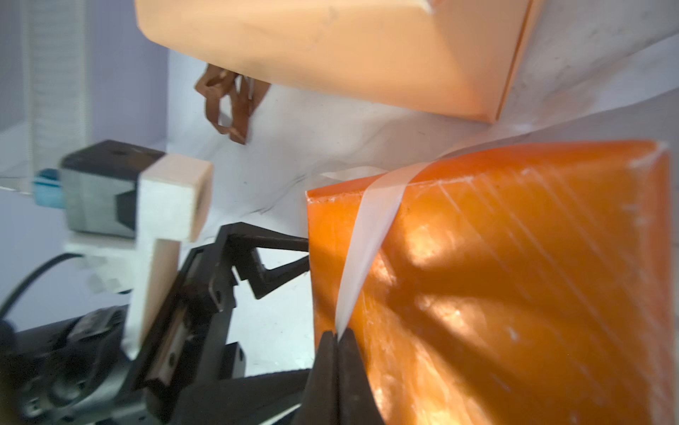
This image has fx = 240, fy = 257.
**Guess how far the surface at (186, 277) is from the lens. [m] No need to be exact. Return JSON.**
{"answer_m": 0.15}

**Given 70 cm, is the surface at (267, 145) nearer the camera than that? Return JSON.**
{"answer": true}

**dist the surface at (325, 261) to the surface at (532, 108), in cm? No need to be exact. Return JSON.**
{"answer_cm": 14}

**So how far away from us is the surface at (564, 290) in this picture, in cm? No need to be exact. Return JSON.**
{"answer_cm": 7}

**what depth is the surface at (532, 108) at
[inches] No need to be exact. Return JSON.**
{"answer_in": 5}

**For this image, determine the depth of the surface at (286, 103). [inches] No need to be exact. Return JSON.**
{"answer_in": 11}

